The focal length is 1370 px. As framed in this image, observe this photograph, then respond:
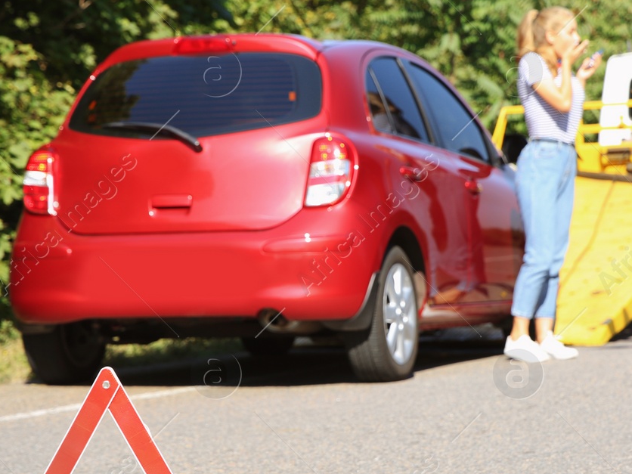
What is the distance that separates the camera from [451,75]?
1621cm

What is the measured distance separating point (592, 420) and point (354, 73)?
236cm

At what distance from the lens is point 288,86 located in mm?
6913

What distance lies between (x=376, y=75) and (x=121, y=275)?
5.92ft

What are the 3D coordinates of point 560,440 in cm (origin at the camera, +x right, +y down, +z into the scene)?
(96, 80, 537)

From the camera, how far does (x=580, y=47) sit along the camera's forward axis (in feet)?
24.9

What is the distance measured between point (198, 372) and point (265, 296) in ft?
6.04

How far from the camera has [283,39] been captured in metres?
7.08

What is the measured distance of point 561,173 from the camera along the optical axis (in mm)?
7762

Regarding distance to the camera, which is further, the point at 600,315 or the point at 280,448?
the point at 600,315

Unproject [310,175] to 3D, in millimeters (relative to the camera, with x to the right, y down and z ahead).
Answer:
(-27, -300, 6722)

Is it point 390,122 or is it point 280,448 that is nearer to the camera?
point 280,448

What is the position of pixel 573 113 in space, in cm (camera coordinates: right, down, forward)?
(146, -70, 774)

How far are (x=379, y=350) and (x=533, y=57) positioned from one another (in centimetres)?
193

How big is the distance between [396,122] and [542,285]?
1309 mm

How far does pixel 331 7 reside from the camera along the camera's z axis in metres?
27.4

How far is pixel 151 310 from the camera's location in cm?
679

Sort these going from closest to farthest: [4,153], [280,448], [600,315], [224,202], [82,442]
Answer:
1. [82,442]
2. [280,448]
3. [224,202]
4. [600,315]
5. [4,153]

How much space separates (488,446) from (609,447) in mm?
460

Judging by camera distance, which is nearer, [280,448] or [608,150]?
[280,448]

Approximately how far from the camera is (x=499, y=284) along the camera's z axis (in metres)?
8.37

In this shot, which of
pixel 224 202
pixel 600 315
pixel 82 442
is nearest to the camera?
pixel 82 442

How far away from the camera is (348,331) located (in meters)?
6.90
